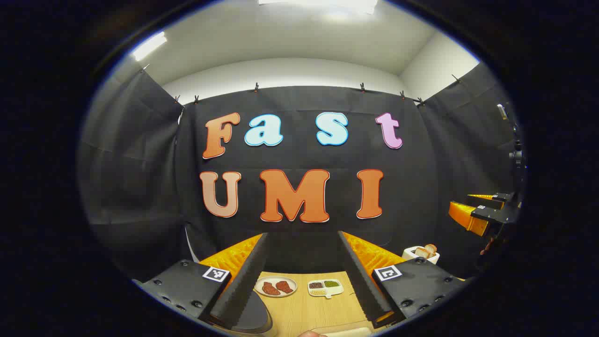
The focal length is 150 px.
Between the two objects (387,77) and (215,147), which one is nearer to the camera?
(215,147)

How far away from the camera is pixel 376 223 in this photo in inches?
25.34

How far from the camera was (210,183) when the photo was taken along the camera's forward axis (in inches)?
31.98

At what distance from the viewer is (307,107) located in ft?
2.777

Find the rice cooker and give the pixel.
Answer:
[252, 320]

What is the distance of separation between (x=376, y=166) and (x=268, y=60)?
63.03 inches

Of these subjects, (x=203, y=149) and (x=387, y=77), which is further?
(x=387, y=77)

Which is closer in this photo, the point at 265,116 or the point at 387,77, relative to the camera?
the point at 265,116

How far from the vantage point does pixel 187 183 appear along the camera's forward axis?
84.7cm

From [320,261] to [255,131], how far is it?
92.2 cm

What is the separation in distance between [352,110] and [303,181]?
57.6 cm

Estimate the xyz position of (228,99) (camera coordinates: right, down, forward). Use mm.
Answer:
(-554, -620, 932)

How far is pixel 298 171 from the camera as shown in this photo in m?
0.735

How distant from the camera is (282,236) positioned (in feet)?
2.277

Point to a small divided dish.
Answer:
(325,287)

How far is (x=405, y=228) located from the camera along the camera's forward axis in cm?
58.7

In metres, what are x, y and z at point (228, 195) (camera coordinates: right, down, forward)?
(-0.415, 0.167, 0.778)

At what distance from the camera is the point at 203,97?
1.006 m

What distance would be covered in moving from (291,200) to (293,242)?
0.254 metres
